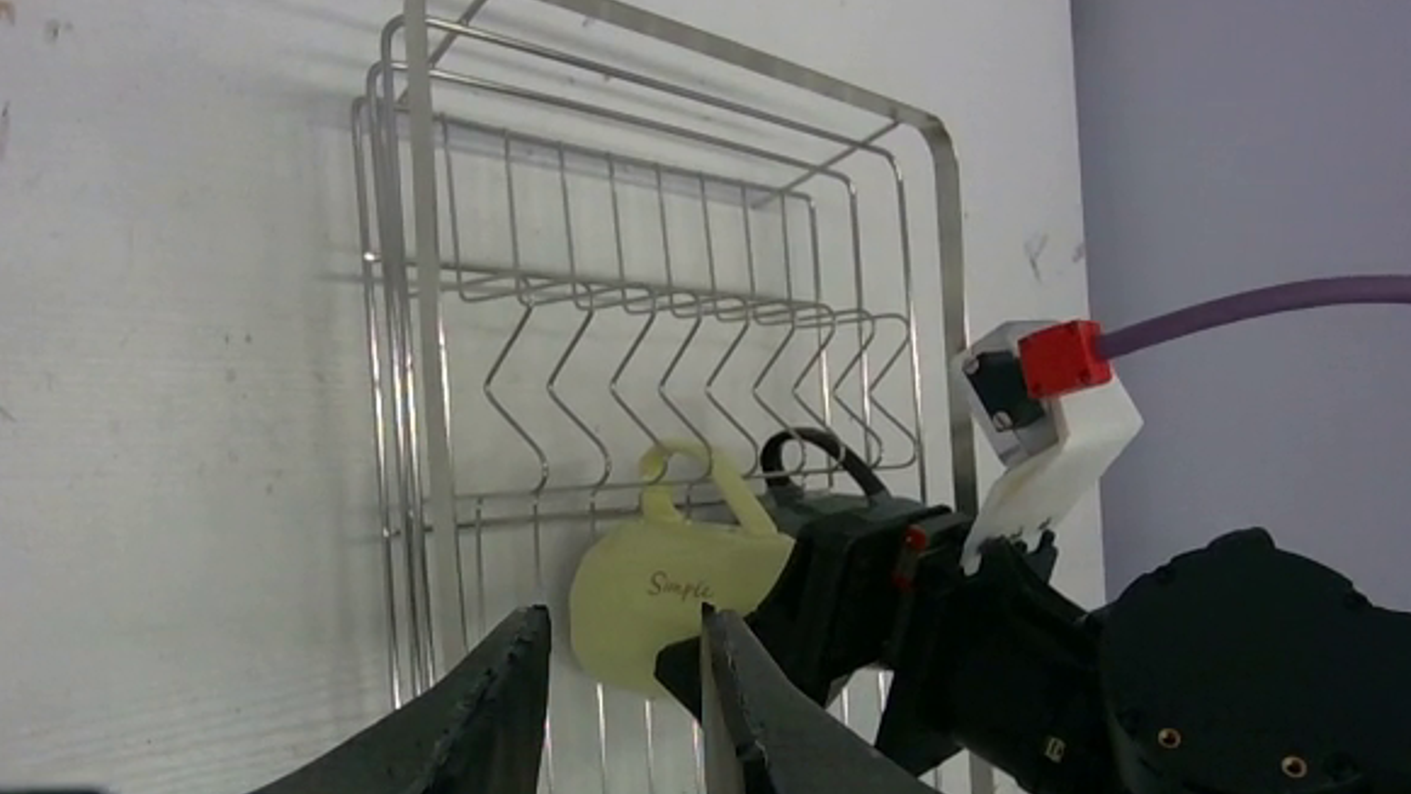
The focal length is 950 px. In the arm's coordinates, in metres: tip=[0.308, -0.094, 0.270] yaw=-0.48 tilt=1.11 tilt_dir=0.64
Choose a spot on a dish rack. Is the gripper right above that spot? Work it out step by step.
Dish rack: at (644, 229)
Going straight down, the gripper lands at: (169, 620)
Gap right in the picture ≈ 0.217 m
Gap up in the picture ≈ 0.200 m
Picture right, in the arm's axes = (cos(yaw), sin(yaw)) = (cos(-0.48), sin(-0.48)) = (0.887, -0.462)
Picture up, in the arm's axes = (-sin(yaw), cos(yaw)) = (0.462, 0.887)
Move = gap right * picture right + gap up * picture up = 0.217 * (0.887, -0.462) + 0.200 * (0.462, 0.887) = (0.285, 0.077) m
Goal = tip + move = (0.308, -0.094) + (0.285, 0.077) = (0.593, -0.017) m
Distance to move = sqrt(0.285^2 + 0.077^2) = 0.295 m
Lined up (within 0.02 m)? 0.295 >= 0.02, so no
